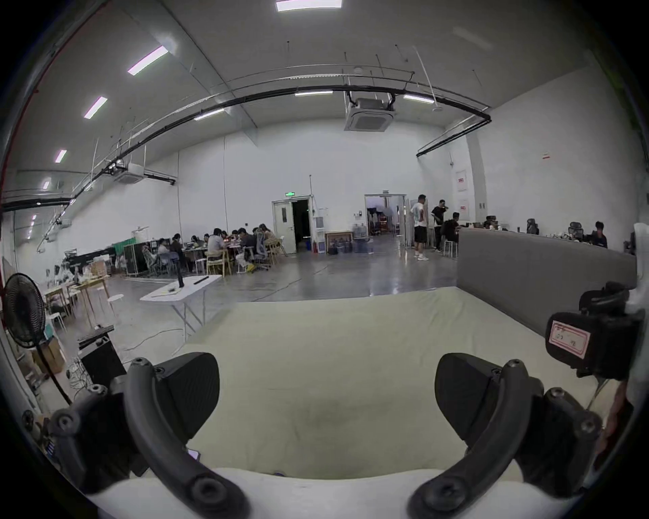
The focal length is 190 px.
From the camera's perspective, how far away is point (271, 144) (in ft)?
21.440

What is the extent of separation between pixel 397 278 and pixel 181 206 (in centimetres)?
886.2

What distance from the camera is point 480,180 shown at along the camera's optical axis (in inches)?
220.89

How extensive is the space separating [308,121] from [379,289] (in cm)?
702.0

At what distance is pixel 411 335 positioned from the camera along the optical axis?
2.889ft

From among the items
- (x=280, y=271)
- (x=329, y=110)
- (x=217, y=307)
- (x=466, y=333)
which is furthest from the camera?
(x=329, y=110)

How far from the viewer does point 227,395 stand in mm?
552

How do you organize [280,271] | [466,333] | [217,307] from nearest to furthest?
[466,333], [217,307], [280,271]

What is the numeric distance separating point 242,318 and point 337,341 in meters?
0.701

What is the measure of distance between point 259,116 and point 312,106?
200.9 cm

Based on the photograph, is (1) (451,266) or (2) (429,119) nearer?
(1) (451,266)

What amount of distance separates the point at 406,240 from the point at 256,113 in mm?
7527

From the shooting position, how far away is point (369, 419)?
1.483ft

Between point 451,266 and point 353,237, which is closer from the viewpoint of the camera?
point 451,266

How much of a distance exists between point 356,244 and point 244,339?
5820mm

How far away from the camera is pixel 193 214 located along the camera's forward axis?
22.725 feet

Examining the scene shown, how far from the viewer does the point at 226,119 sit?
17.226 ft

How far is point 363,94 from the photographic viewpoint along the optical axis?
4.600 meters

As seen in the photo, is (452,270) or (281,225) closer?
(452,270)

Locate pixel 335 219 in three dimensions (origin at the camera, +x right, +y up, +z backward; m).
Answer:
(0.404, 1.532, -7.132)

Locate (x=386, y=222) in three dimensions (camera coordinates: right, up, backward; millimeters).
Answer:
(2681, 1650, -7985)

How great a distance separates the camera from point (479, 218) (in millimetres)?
5845

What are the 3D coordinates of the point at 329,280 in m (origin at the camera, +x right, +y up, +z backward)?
(0.098, -0.399, -3.786)
